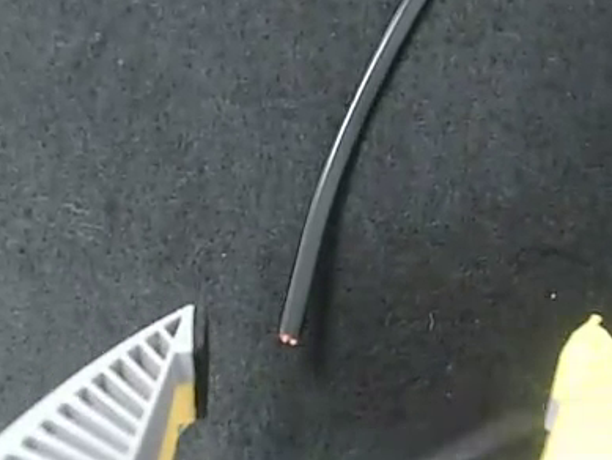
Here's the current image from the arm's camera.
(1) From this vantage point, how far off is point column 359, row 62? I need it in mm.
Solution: Around 158 millimeters.
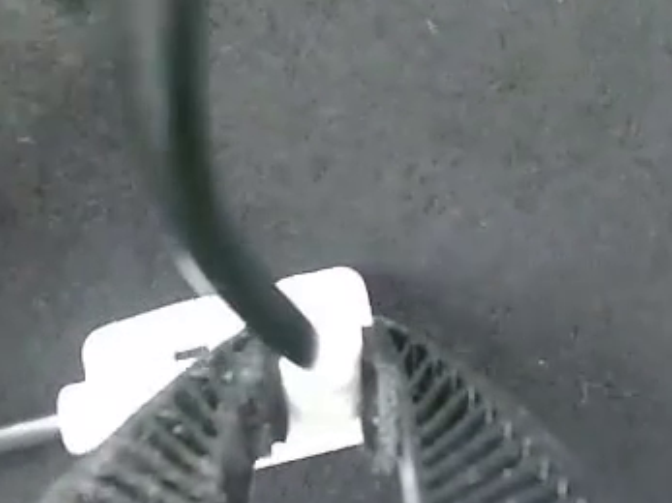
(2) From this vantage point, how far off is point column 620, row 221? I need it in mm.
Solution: Around 171 millimeters.
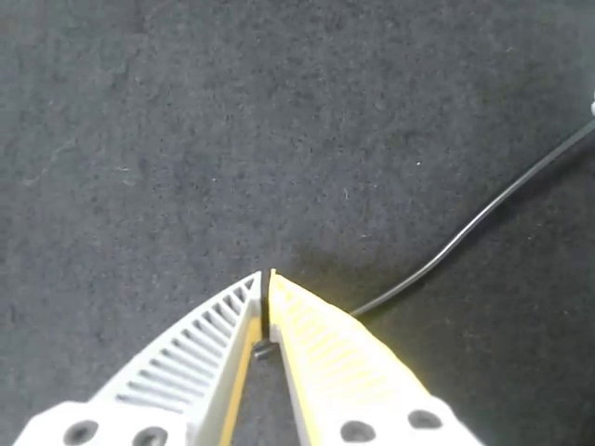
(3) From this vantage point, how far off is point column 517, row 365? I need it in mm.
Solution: Around 130 millimeters.
